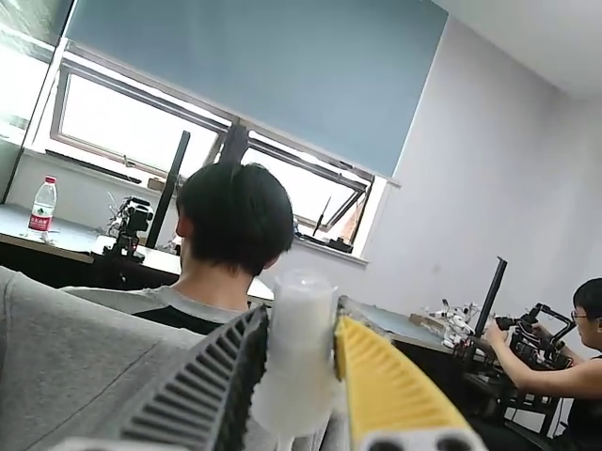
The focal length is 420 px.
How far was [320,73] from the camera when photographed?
222.6 cm

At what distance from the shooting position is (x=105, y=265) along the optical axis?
3.443 feet

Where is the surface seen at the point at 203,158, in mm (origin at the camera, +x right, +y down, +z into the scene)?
(-505, -350, 2180)

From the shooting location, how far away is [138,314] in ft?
1.71

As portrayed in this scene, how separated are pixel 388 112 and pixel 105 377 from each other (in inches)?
88.19

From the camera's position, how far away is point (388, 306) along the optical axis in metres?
2.68

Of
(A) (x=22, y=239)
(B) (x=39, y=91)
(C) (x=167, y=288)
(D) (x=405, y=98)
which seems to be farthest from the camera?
(D) (x=405, y=98)

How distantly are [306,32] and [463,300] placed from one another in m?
1.94

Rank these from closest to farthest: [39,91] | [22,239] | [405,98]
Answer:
[22,239] → [39,91] → [405,98]

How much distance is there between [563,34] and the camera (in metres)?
2.44

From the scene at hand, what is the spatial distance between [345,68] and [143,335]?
2.09 m

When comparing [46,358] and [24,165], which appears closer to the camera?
[46,358]

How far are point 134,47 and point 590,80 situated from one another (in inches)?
109.02

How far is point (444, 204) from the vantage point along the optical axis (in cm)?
271.9

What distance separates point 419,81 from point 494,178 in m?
0.86

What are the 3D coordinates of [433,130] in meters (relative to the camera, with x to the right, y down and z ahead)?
(0.807, -0.593, 2.619)

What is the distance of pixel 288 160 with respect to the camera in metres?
2.39

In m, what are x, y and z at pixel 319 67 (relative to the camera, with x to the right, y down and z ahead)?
(0.090, -0.830, 2.218)

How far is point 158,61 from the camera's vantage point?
6.287 feet

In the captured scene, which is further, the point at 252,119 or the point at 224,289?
the point at 252,119

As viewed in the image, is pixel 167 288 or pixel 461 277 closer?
pixel 167 288

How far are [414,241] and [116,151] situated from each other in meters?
1.78

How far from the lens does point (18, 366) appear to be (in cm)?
44.3
